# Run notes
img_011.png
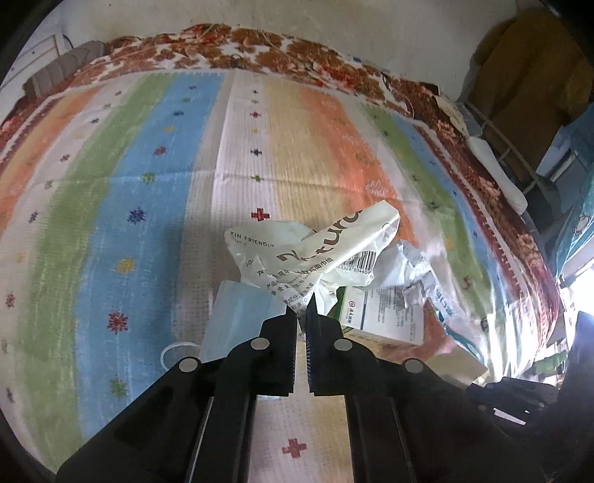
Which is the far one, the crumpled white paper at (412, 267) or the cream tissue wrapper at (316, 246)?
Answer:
the crumpled white paper
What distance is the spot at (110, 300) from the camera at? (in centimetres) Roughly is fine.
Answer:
15 cm
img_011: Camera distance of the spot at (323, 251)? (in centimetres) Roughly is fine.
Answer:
13 cm
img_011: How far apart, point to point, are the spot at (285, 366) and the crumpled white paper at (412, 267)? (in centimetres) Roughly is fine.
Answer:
18 cm
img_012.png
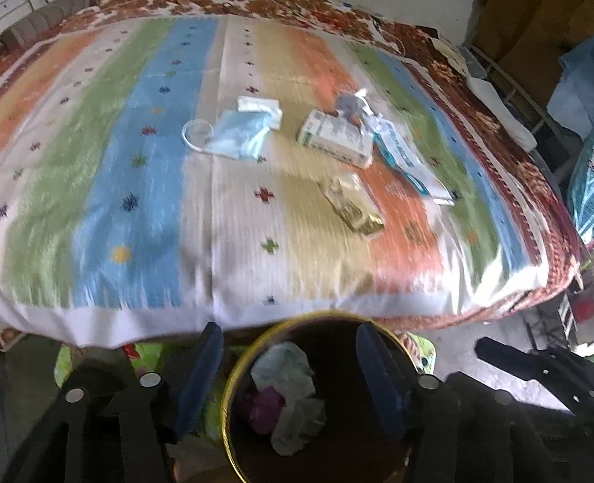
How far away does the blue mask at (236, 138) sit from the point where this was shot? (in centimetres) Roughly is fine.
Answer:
31 cm
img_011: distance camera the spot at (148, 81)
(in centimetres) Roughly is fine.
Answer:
35 cm
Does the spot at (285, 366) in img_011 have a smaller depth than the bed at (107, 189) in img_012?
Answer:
yes
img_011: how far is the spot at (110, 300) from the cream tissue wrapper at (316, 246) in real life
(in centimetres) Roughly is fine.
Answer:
19 cm
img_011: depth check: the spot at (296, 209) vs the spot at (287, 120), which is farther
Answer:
the spot at (287, 120)
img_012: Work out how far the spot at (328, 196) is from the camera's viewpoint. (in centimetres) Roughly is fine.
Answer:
31 cm
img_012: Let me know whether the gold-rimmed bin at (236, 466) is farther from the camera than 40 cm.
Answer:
no
